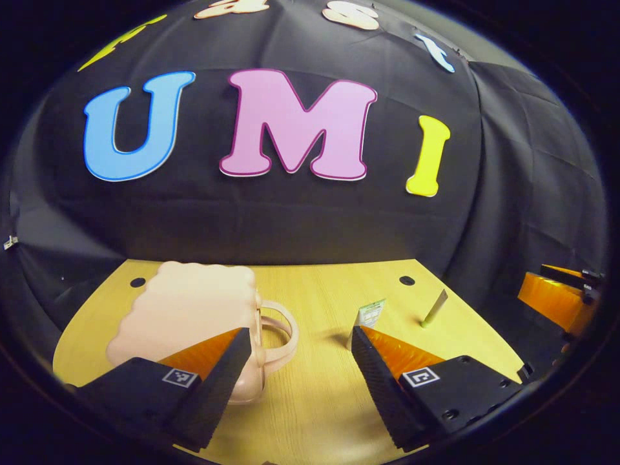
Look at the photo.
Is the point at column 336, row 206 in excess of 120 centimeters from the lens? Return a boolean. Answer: false
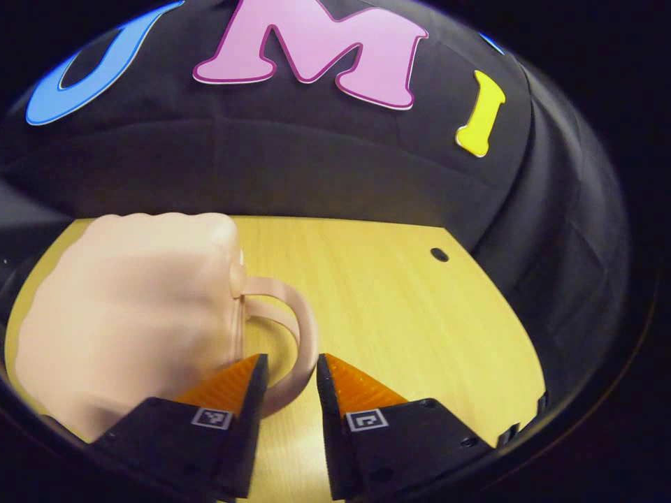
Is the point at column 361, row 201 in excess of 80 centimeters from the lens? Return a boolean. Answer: false
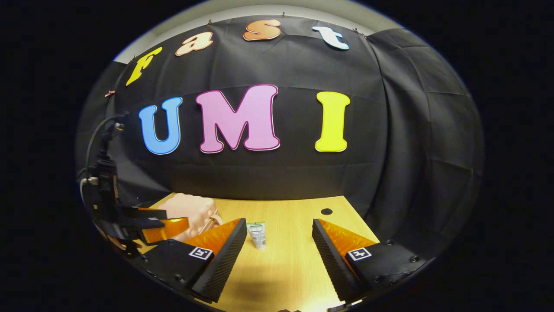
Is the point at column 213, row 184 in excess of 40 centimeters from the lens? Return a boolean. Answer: true
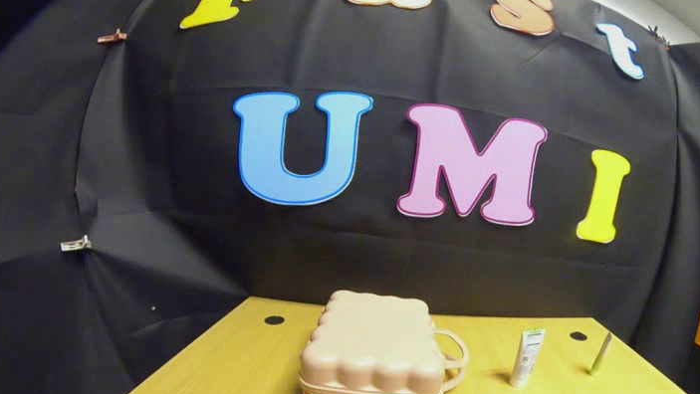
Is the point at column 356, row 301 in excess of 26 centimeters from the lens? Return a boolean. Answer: true
